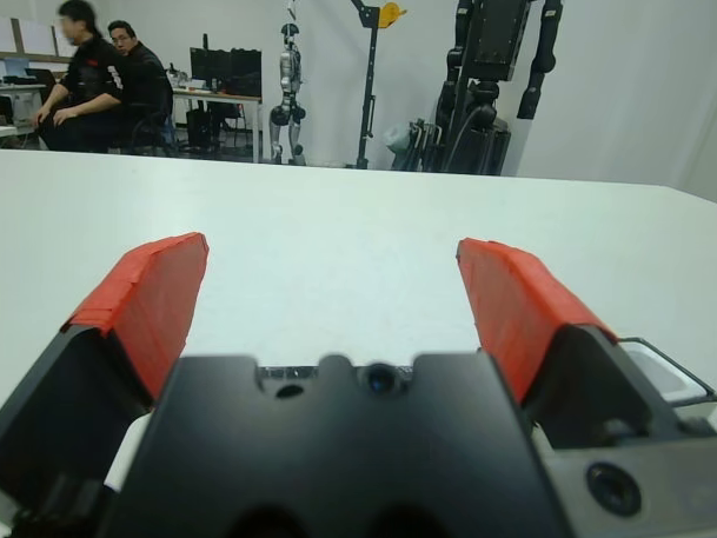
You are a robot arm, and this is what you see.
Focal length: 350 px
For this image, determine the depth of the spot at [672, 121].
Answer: Around 246.6 centimeters
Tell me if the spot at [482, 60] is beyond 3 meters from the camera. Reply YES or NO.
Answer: NO
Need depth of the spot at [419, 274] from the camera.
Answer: Around 31.5 centimeters
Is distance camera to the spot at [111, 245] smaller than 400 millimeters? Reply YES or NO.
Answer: YES
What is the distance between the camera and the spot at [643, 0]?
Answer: Around 221.5 centimeters
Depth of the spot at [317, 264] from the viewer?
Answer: Around 31.1 centimeters
